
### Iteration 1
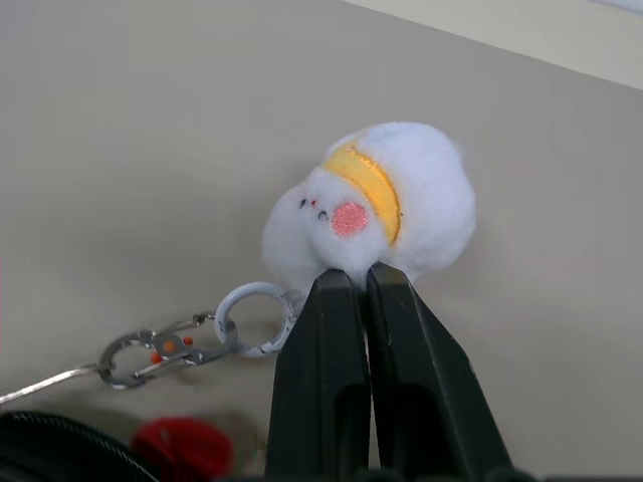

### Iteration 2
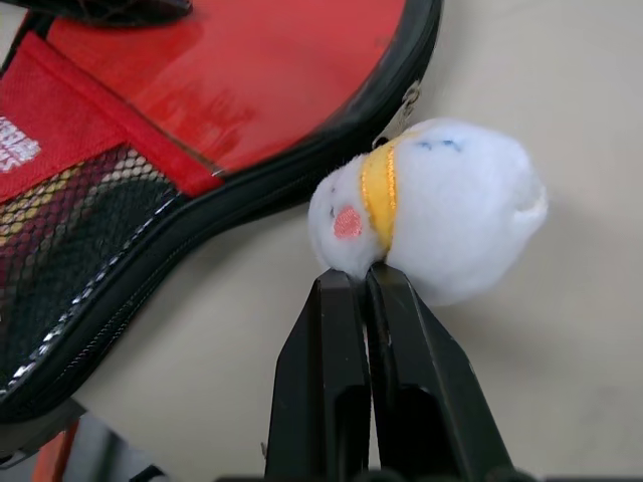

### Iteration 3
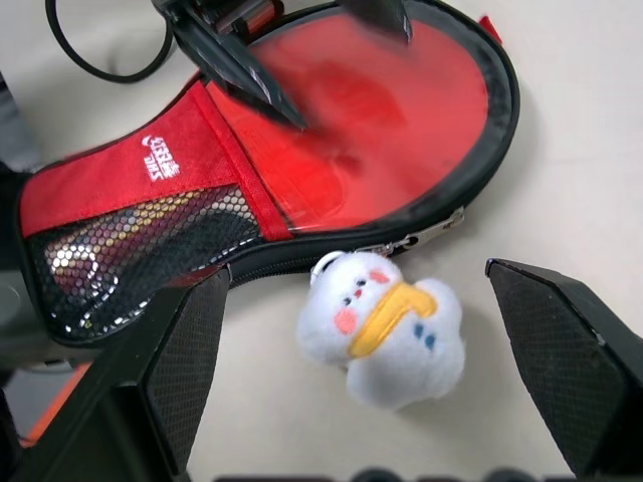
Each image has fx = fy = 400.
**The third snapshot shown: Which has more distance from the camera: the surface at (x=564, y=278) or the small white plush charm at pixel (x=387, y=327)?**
small white plush charm at pixel (x=387, y=327)

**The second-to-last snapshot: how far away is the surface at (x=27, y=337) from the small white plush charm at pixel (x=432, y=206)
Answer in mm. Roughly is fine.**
136

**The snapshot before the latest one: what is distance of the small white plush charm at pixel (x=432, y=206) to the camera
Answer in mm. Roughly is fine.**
85

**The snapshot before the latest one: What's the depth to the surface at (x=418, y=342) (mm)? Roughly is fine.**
65

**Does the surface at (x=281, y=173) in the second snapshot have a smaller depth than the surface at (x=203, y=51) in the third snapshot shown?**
yes

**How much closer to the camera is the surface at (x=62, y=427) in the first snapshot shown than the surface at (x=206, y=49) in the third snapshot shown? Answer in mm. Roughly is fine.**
64

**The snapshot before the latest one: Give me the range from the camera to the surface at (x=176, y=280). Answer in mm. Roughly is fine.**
154

